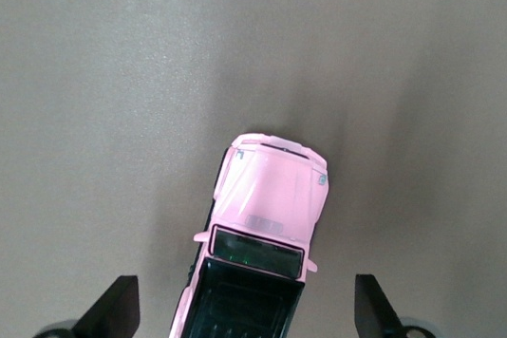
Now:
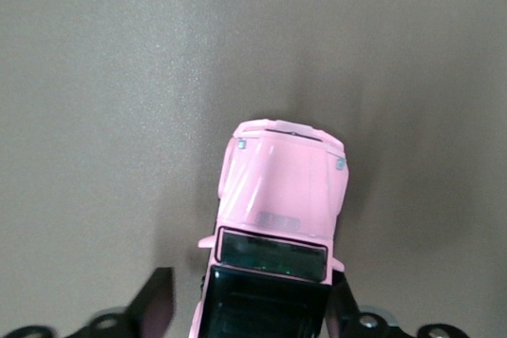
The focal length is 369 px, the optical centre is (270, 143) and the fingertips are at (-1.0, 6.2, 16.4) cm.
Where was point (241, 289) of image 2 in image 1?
[228, 280]
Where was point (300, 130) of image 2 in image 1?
[291, 147]
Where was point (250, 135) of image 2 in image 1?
[247, 147]
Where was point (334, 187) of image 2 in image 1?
[315, 199]
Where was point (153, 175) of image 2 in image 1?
[150, 171]
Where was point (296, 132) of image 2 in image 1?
[287, 148]
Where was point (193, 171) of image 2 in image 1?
[187, 170]
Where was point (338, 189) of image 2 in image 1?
[318, 201]
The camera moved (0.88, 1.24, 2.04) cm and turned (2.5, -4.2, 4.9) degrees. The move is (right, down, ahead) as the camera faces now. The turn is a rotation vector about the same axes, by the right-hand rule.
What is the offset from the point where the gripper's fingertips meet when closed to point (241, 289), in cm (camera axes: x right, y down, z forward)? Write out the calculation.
Same point in image 1: (228, 280)
Lens distortion: small
Corrected for the turn = (228, 280) rotated by (-2.5, 4.2, -4.9) degrees = (267, 300)
Disparity in x = 267 - 241 = 26 px
Pixels from centre = 267 - 270 = -3 px
Depth = (focal length * move right - pixels from centre * move ahead) / disparity = (369 * 0.88 - (-3) * 2.04) / 26 = (324.72 - (-6.12)) / 26 = 330.84 / 26 = 12.7 cm
Right of the camera = (x - centre x) * depth / focal length = (241 - 270) * 12.7 / 369 = -1.0 cm
Down from the camera = (y - centre y) * depth / focal length = (289 - 143) * 12.7 / 369 = 5.0 cm
Offset = (right, down, depth) - fingertips = (-1.0, 5.0, 12.7) - (-1.0, 6.2, 16.4) = (0.0, -1.2, -3.7) cm
Between the fingers? maybe
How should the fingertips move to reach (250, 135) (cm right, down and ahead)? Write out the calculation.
Same point in image 1: (247, 147)
Lens distortion: small
Corrected for the turn = (247, 147) rotated by (-2.5, 4.2, -4.9) degrees = (275, 164)
Disparity in y = 164 - 135 = 29 px
Pixels from centre = 164 - 143 = 21 px
Depth = (focal length * move down - pixels from centre * move ahead) / disparity = (369 * 1.24 - 21 * 2.04) / 29 = (457.56 - 42.84) / 29 = 414.72 / 29 = 14.3 cm
Right of the camera = (x - centre x) * depth / focal length = (250 - 270) * 14.3 / 369 = -0.8 cm
Down from the camera = (y - centre y) * depth / focal length = (135 - 143) * 14.3 / 369 = -0.3 cm
Offset = (right, down, depth) - fingertips = (-0.8, -0.3, 14.3) - (-1.0, 6.2, 16.4) = (0.2, -6.5, -2.1) cm
Between the fingers? no
